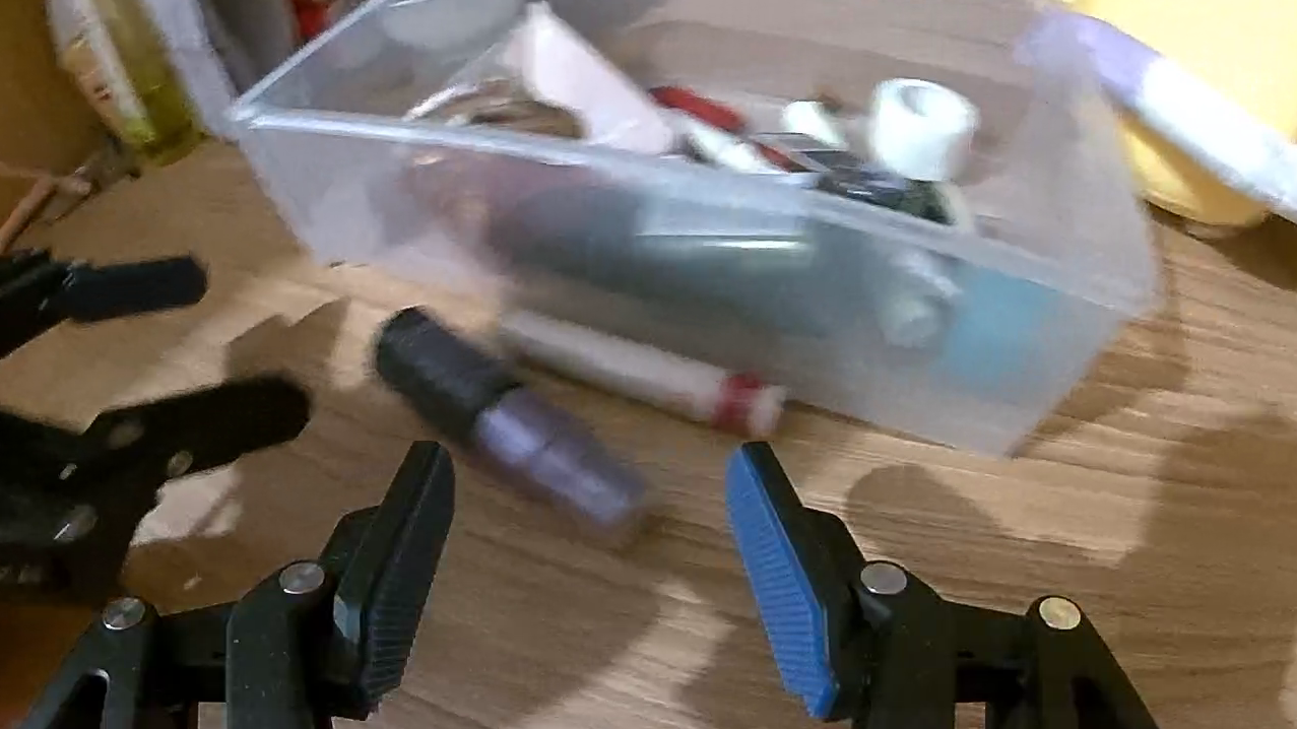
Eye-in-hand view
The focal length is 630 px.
> If the black cap at pixel (x=443, y=369) were mistakenly moved to exactly where the yellow-green bottle at pixel (x=99, y=36) is, would it shift to the right or left?
A) left
B) right
A
> From the camera's view, the black cap at pixel (x=443, y=369) is on which side of the yellow-green bottle at pixel (x=99, y=36): right or left?
A) left
B) right
B
> If the true camera distance of the yellow-green bottle at pixel (x=99, y=36) were mistakenly recorded as the distance of the black cap at pixel (x=443, y=369), would the recorded value for the black cap at pixel (x=443, y=369) be too high or too low?
A) too low
B) too high
B
> If the camera were focused on the yellow-green bottle at pixel (x=99, y=36), would switching to the black cap at pixel (x=443, y=369) mean focusing nearer?
A) no
B) yes
B
